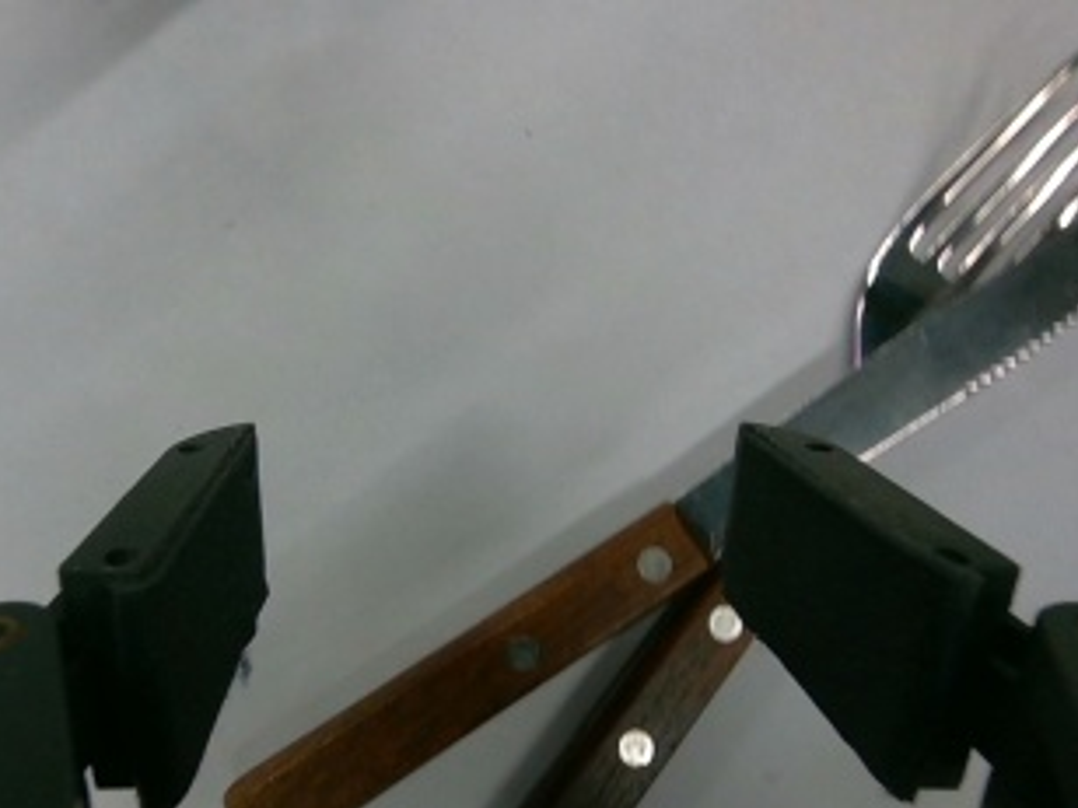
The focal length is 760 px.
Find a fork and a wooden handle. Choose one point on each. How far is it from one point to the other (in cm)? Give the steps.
Fork: at (971, 218), depth ≈ 13.9 cm
Wooden handle: at (302, 792), depth ≈ 13.0 cm
Offset across the image ≈ 15.8 cm
Depth offset = 13.9 − 13.0 = 0.9 cm
Distance = √(offset across the image² + depth offset²) = √(15.8² + 0.9²) = 15.8 cm
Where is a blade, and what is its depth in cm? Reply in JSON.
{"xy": [988, 330], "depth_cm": 13.1}
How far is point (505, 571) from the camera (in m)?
0.141
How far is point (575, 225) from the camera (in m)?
0.143
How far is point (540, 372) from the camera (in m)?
0.142
